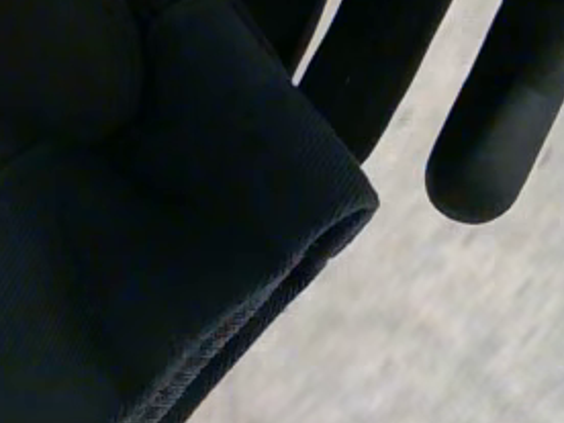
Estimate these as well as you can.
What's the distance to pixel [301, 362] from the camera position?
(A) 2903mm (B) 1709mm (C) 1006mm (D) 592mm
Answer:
(D) 592mm
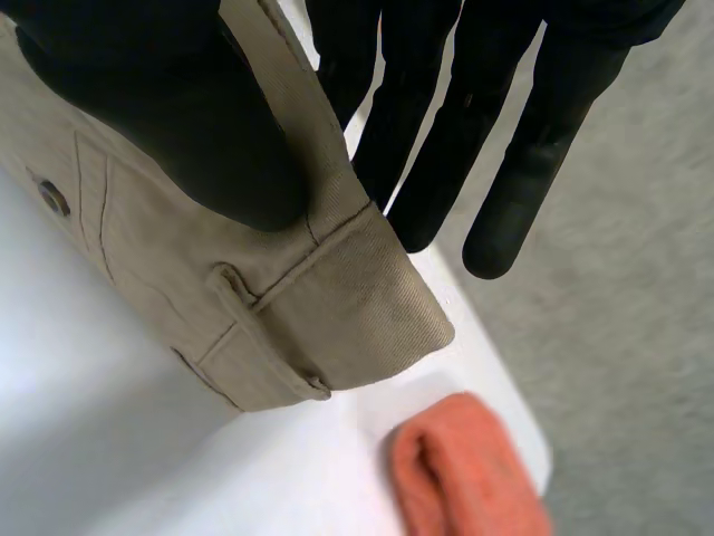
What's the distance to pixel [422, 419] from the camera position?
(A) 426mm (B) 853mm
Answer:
(A) 426mm
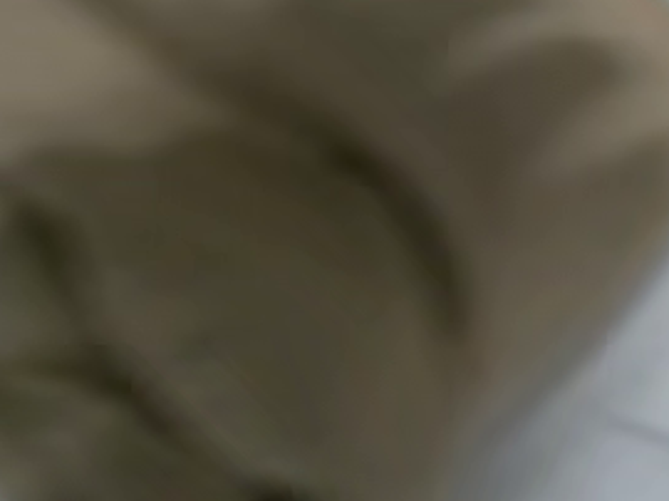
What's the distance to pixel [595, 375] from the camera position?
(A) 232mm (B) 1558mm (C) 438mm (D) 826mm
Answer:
(A) 232mm
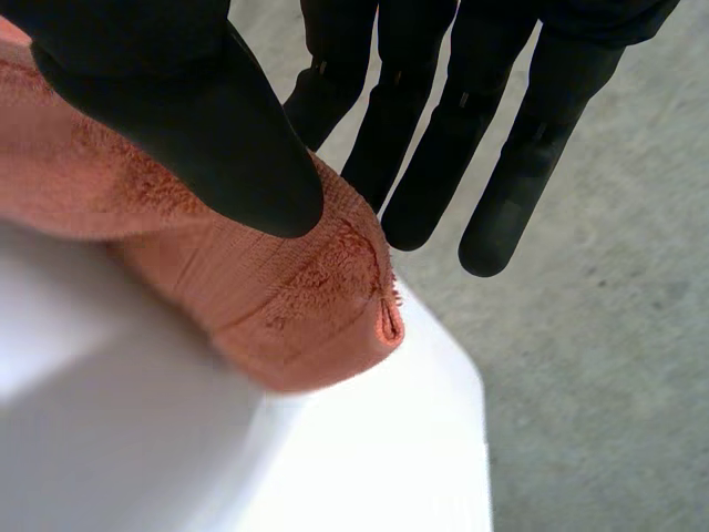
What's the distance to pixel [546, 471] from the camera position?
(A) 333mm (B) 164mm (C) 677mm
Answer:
(C) 677mm
